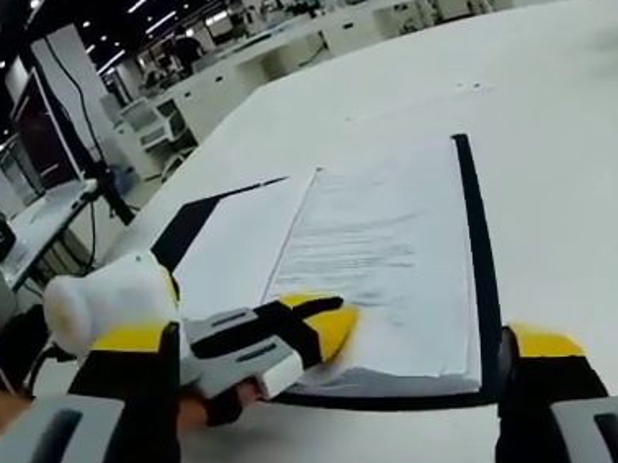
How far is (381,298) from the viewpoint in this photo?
254mm

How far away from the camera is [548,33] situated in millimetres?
513

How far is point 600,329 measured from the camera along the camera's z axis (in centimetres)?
15.5

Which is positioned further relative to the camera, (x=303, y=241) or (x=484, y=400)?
(x=303, y=241)

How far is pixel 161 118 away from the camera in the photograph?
298.5cm

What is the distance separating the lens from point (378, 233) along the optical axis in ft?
1.029

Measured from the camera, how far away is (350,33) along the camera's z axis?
208.3cm

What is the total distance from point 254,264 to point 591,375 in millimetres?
321

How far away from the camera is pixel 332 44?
217.7 cm

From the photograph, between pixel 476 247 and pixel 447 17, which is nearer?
pixel 476 247

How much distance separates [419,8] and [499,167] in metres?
4.561

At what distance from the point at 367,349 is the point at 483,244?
0.410 ft

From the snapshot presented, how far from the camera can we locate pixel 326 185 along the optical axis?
0.416 meters

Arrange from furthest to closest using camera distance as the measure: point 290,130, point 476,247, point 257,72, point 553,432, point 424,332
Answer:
point 257,72 > point 290,130 > point 476,247 > point 424,332 > point 553,432

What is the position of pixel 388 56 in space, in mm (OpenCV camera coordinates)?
(205, -454, 803)

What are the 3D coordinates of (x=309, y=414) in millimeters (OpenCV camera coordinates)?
(-1, 129, 219)

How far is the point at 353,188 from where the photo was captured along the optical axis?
38.5 cm

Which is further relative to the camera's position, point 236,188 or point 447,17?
point 447,17

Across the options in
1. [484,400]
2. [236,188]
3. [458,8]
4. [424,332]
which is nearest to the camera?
[484,400]

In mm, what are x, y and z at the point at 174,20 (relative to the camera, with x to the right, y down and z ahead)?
(-2482, -3616, 4957)

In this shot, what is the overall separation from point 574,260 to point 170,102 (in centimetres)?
354.1

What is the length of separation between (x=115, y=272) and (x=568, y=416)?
0.206 m

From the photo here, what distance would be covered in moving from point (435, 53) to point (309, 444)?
779 millimetres
